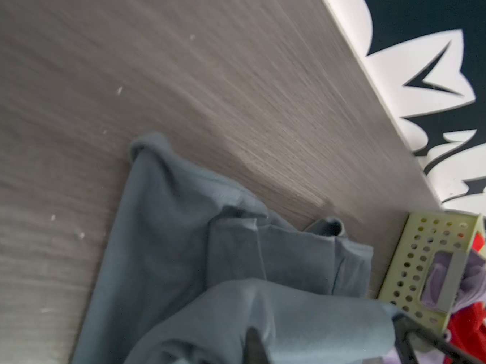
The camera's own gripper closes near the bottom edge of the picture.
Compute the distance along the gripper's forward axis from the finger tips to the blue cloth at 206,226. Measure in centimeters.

I'd say 7.5 centimeters.

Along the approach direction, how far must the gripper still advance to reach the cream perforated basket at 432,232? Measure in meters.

I'd say 0.249 meters.

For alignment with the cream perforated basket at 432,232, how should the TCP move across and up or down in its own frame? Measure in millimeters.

You'd move 310 millimeters to the right and 111 millimeters down.

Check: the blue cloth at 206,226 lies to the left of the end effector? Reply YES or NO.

YES

